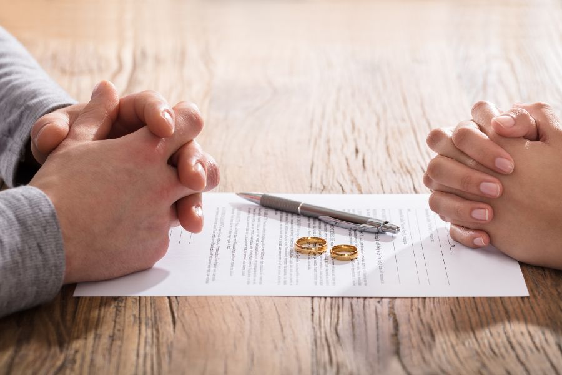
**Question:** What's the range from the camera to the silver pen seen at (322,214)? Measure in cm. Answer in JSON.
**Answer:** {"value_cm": 73.7}

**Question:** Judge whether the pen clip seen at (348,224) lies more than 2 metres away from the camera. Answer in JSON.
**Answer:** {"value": false}

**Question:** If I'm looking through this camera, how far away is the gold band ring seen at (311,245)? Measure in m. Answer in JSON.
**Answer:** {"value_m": 0.703}

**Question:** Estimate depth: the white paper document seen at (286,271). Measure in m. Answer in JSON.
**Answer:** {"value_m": 0.676}

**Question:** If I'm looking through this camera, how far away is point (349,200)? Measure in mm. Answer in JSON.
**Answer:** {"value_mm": 771}

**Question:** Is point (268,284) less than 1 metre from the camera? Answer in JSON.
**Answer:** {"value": true}

